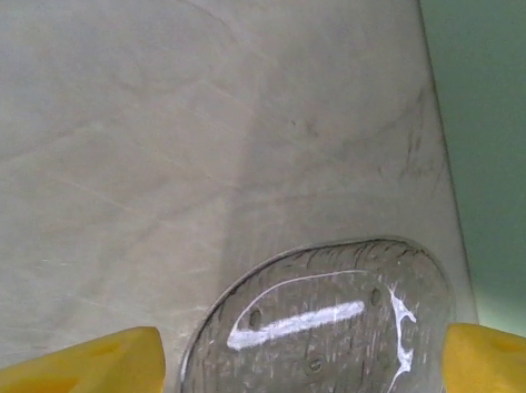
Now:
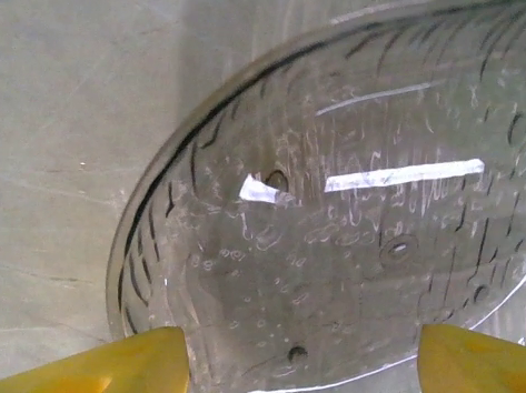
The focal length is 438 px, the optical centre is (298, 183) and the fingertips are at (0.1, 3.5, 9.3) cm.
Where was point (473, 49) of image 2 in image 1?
[349, 258]
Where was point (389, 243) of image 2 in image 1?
[310, 359]
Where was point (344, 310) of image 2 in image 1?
out of view
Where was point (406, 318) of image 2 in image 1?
out of view
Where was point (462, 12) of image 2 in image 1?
[342, 245]
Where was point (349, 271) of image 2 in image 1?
[287, 377]
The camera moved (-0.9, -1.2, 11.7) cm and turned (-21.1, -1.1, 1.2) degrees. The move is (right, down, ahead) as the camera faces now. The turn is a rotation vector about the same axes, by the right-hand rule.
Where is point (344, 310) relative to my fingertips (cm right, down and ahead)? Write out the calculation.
Same point in image 1: out of view, so can't triangulate
Depth ≈ 13.2 cm
Right of the camera = (x - centre x) * depth / focal length = (344 - 298) * 13.2 / 438 = 1.4 cm
Down from the camera = (y - centre y) * depth / focal length = (310 - 183) * 13.2 / 438 = 3.8 cm
From the fingertips = (right, down, depth) - fingertips = (1.4, 3.8, 13.2) - (0.1, 3.5, 9.3) = (1.3, 0.3, 3.9) cm
Between the fingers? no
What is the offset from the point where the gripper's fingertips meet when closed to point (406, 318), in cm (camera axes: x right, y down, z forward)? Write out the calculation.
Same point in image 1: out of view, so can't triangulate
Depth ≈ 14.7 cm
Right of the camera = (x - centre x) * depth / focal length = (406 - 298) * 14.7 / 438 = 3.6 cm
Down from the camera = (y - centre y) * depth / focal length = (318 - 183) * 14.7 / 438 = 4.5 cm
From the fingertips = (right, down, depth) - fingertips = (3.6, 4.5, 14.7) - (0.1, 3.5, 9.3) = (3.5, 1.0, 5.4) cm
Between the fingers? no
